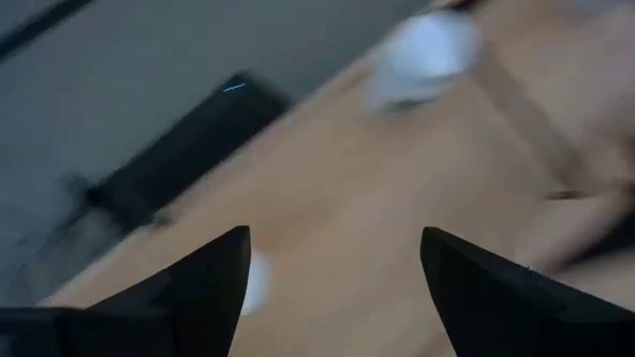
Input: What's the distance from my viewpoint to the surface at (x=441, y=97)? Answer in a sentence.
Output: The surface at (x=441, y=97) sits 311 mm from the camera.
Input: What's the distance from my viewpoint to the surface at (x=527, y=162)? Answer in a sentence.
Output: The surface at (x=527, y=162) sits 312 mm from the camera.
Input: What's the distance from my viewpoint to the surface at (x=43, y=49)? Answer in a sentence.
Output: The surface at (x=43, y=49) sits 1236 mm from the camera.
